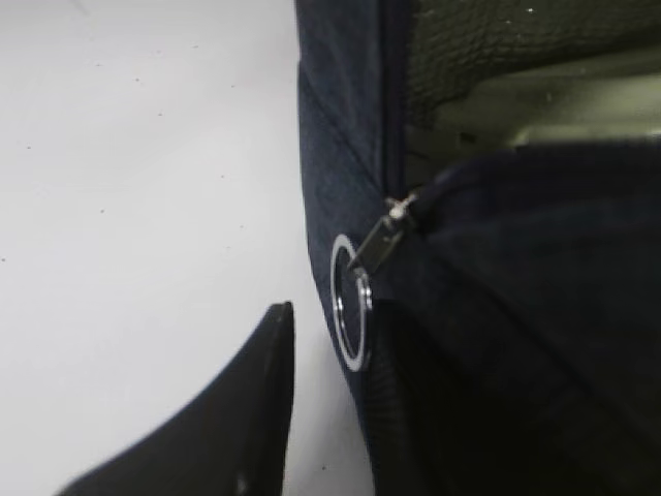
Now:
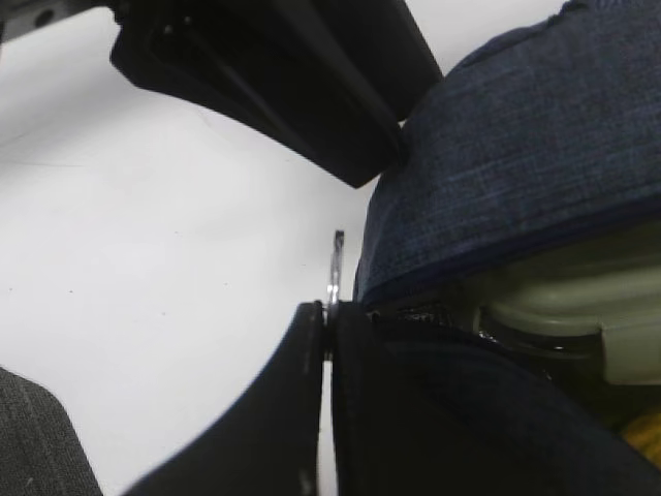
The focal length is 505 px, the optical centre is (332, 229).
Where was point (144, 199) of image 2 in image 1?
out of view
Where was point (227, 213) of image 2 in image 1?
[110, 115]
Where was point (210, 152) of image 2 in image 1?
[86, 44]
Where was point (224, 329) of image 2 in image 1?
[103, 267]
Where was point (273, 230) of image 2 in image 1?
[177, 131]
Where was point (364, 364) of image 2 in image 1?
on the gripper
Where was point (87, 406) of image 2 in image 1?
out of view
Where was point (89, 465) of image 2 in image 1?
out of view
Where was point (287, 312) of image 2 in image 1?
[200, 235]
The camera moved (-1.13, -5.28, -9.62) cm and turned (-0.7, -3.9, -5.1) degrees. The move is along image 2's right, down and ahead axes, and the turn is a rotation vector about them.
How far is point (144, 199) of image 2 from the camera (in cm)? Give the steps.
In image 1: out of view, so can't triangulate
Estimated depth ≈ 34.5 cm
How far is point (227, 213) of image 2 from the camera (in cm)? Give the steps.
In image 1: (110, 115)
Lens distortion: small
Corrected for the turn = (110, 115) rotated by (0.7, 3.9, 5.1) degrees = (160, 94)
Shift in y = 94 - 213 = -119 px
Pixels from centre = 94 - 229 = -135 px
Depth = (focal length · move down - pixels from centre · move ahead) / shift = (505 · (-5.28) - (-135) · (-9.62)) / (-119) = (-2666.4 - 1298.7) / (-119) = -3965.1 / (-119) = 33.3 cm
